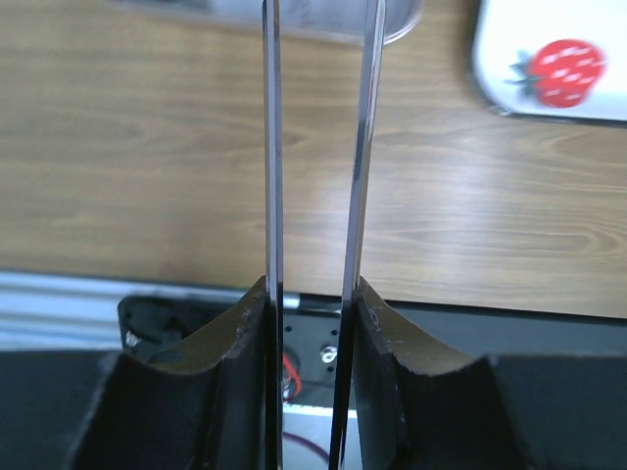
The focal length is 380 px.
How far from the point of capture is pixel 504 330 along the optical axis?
339mm

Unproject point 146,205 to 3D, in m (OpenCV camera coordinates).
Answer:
(-0.137, -0.026, 0.306)

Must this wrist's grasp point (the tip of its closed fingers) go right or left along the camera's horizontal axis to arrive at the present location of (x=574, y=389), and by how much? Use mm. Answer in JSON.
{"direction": "right", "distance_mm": 23}

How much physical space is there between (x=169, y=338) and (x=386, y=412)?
31.8 centimetres

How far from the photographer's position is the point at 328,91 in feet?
0.892

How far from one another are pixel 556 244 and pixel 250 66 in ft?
0.908

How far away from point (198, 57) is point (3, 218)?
21.3cm

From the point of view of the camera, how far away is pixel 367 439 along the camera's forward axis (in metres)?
0.098

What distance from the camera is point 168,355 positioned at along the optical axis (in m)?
0.074

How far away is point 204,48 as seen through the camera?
0.864ft

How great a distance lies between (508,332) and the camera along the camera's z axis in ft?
1.116

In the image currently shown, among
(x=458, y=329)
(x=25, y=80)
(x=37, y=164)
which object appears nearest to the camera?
(x=25, y=80)

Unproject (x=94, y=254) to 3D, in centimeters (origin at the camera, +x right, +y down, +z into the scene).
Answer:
(-18.9, 1.4, 32.2)

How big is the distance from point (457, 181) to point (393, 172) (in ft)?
0.163

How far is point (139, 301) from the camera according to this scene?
33.8 centimetres

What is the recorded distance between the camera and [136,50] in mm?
265

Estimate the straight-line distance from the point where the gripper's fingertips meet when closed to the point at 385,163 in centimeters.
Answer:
16.7

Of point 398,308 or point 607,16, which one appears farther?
point 398,308

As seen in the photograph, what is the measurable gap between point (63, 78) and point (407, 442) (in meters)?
0.324

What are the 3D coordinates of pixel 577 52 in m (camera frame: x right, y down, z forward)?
(0.176, -0.125, 0.256)

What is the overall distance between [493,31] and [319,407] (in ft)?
1.131

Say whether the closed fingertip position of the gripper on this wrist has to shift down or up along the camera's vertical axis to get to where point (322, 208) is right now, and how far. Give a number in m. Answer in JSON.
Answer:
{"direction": "up", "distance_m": 0.041}

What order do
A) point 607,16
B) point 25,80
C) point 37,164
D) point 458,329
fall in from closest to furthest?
point 607,16
point 25,80
point 37,164
point 458,329

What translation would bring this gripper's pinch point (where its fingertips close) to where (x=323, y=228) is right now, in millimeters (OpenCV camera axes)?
(7, -25, 160)

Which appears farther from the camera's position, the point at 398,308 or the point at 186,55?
the point at 398,308

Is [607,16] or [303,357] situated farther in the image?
[303,357]

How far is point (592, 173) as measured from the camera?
28.9 centimetres
